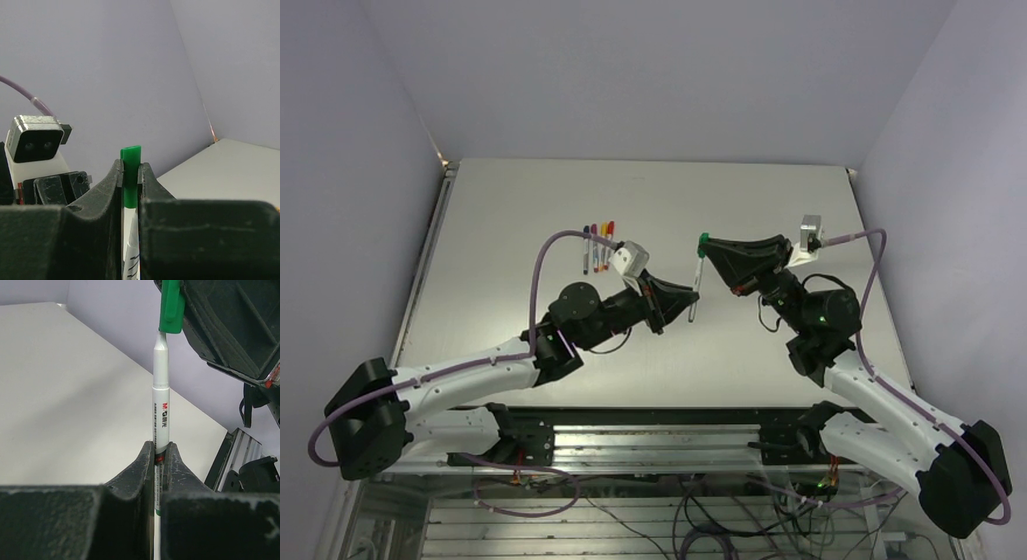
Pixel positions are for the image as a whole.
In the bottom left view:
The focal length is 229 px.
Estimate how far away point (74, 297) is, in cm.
75.1
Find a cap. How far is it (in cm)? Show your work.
Location: (171, 306)
Edge pixels: (160, 306), (184, 307)
Apparent size = sqrt((184 - 160)**2 + (307 - 306)**2) = 24 px
True size ~ 1.2 cm
Distance from the camera = focal length * true size / apparent size = 229 * 1.2 / 24 = 11.5 cm
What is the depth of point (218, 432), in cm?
67.3
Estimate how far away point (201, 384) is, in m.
0.70
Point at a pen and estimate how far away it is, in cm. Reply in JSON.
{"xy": [160, 396], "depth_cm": 12.6}
